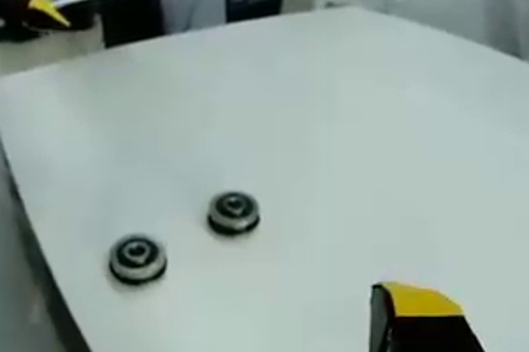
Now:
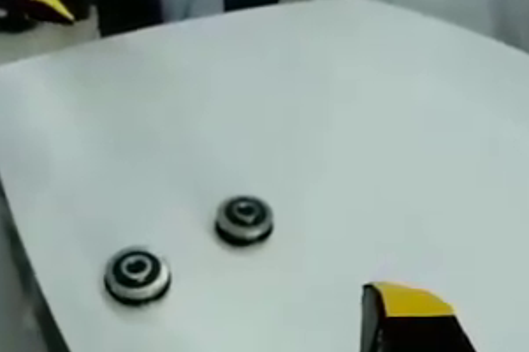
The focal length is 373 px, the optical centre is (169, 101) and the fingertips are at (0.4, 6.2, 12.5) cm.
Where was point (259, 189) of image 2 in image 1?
[248, 185]
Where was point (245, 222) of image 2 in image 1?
[233, 214]
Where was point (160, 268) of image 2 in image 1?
[158, 253]
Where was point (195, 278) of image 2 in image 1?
[189, 264]
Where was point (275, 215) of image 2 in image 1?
[260, 208]
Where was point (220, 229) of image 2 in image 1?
[211, 221]
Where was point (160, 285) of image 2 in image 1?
[157, 267]
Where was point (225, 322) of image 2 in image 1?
[216, 302]
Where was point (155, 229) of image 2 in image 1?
[153, 220]
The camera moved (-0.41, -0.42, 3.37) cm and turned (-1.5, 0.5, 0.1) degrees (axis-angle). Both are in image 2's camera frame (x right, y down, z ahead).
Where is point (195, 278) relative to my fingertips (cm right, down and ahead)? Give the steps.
In image 1: (189, 264)
Lens distortion: too large to triangulate
Depth by eye ≈ 23.3 cm
Right of the camera ≈ 1.8 cm
Down from the camera ≈ 12.0 cm
Offset = (right, down, depth) - fingertips = (1.8, 12.0, 23.3) - (0.4, 6.2, 12.5) = (1.4, 5.8, 10.8) cm
If I closed now, would that point be between the fingertips? no
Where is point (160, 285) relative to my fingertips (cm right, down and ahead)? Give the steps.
In image 1: (157, 267)
Lens distortion: too large to triangulate
Depth by eye ≈ 21.0 cm
Right of the camera ≈ -0.6 cm
Down from the camera ≈ 11.3 cm
Offset = (right, down, depth) - fingertips = (-0.6, 11.3, 21.0) - (0.4, 6.2, 12.5) = (-1.0, 5.1, 8.5) cm
If I closed now, would that point be between the fingertips? no
